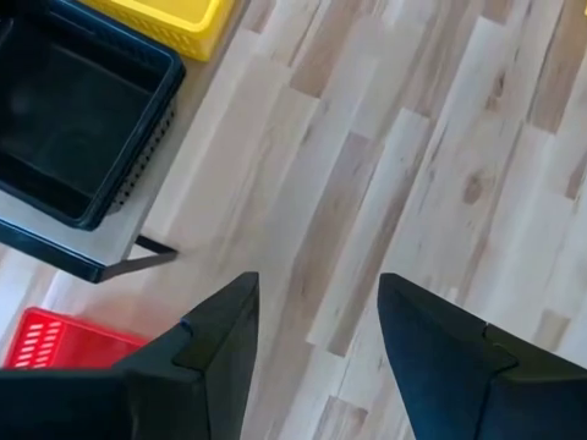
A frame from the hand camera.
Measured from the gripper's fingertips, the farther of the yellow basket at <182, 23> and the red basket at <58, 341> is the red basket.
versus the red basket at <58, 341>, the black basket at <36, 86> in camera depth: closer
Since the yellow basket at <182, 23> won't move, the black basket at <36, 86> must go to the right in the image to meet it.
